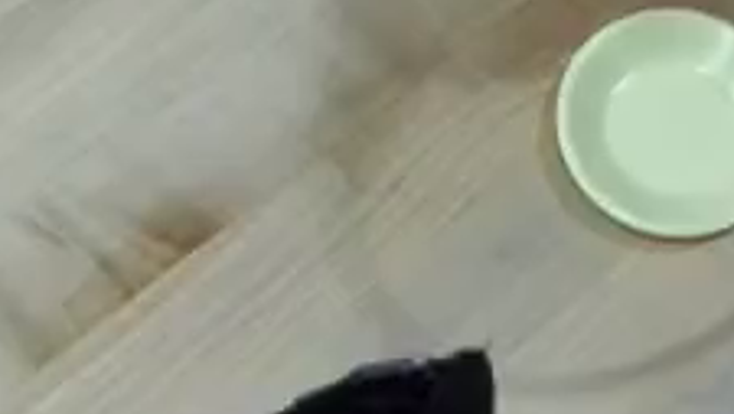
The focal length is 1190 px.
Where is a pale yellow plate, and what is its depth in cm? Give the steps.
Location: (676, 102)
Opposite edges: (678, 11), (678, 236)
Span in pixels = 236 - 11 = 225 px
True span ≈ 7.8 cm
Distance = focal length · true span / span in pixels = 1190 · 7.8 / 225 = 41.3 cm
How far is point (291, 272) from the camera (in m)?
0.385
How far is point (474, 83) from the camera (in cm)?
40.3
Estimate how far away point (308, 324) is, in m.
0.382
